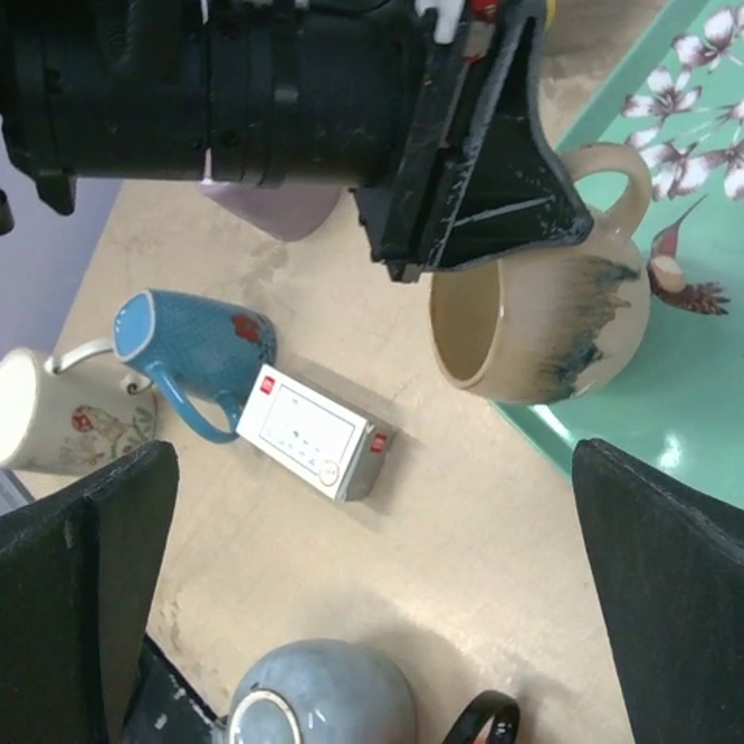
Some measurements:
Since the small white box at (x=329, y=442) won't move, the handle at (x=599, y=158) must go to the left in the image to meet it.
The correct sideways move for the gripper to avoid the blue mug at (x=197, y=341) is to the right.
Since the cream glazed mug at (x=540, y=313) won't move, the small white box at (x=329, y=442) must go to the right in the image to meet it.
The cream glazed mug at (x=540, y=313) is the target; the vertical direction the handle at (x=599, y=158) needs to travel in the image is down.
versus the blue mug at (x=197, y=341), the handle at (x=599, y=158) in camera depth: closer
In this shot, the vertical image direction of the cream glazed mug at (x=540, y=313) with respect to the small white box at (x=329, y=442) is up.
